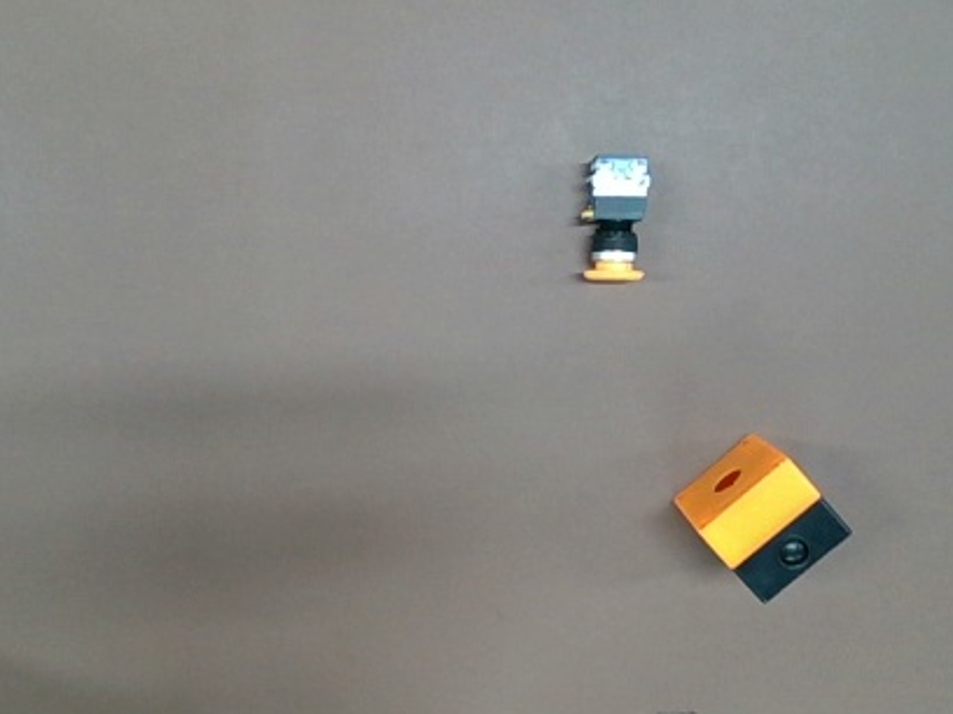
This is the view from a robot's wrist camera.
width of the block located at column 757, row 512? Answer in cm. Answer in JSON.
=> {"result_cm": 7.2}
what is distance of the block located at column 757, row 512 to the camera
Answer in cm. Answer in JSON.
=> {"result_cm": 55.1}
